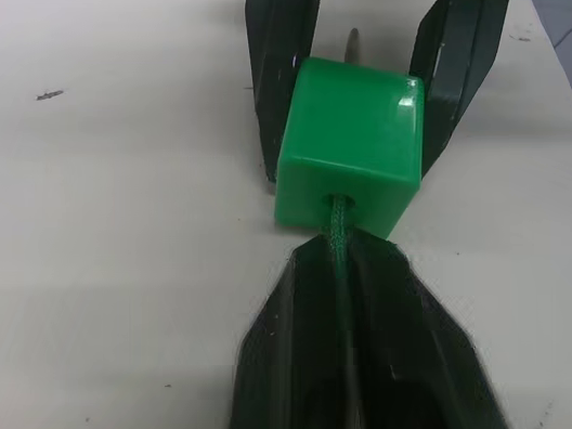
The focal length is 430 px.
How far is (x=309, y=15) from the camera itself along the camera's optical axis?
0.332 ft

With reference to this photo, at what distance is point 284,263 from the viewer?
0.10m

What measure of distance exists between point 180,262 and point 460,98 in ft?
0.26

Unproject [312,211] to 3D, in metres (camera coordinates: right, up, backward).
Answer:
(0.006, 0.001, -0.101)

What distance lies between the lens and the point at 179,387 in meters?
0.09

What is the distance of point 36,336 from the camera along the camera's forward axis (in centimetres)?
9.8

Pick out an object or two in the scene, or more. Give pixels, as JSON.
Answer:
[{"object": "lace", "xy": [337, 242]}]

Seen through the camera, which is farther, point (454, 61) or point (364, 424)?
point (454, 61)

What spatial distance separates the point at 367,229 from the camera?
3.98 inches

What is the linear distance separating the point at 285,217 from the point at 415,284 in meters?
0.04

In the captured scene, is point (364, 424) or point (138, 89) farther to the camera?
point (138, 89)

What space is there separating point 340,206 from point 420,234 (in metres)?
0.03

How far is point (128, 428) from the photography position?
8.8 centimetres

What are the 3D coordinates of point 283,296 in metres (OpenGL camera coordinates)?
(0.000, -0.014, -0.073)

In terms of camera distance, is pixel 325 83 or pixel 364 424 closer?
pixel 364 424

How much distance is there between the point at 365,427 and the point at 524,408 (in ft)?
0.15

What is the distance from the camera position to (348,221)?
0.10m

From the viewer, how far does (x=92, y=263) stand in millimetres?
106
